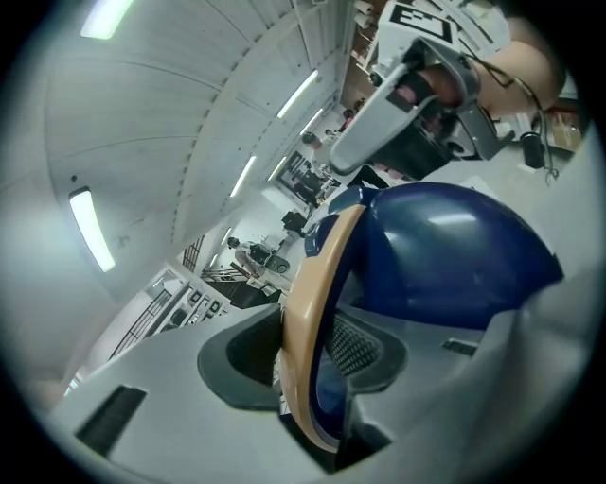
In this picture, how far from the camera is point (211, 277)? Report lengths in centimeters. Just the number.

572.7

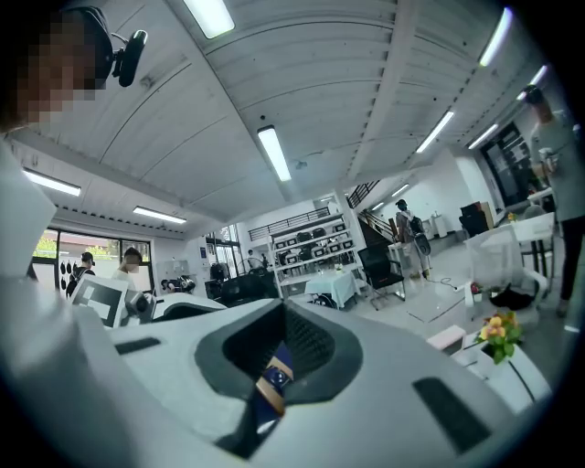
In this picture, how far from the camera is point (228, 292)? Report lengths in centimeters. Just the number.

93.5

